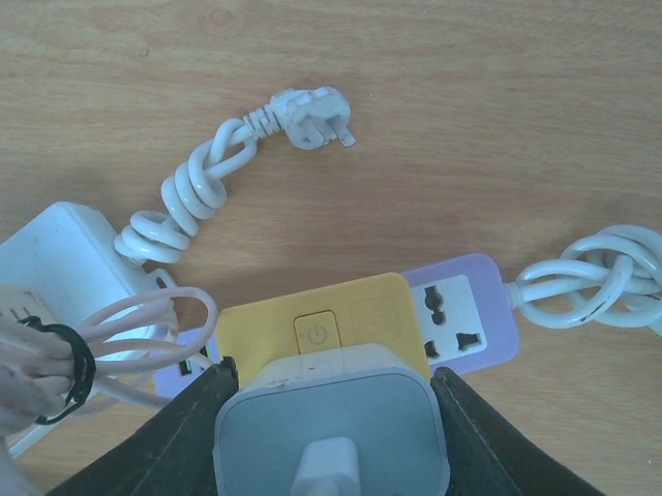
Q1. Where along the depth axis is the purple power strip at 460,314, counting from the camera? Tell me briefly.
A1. Roughly 6.8in.

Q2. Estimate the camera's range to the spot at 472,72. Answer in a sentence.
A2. It's about 8.4in away.

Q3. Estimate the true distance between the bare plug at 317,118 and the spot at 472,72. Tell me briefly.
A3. 3.6in or so.

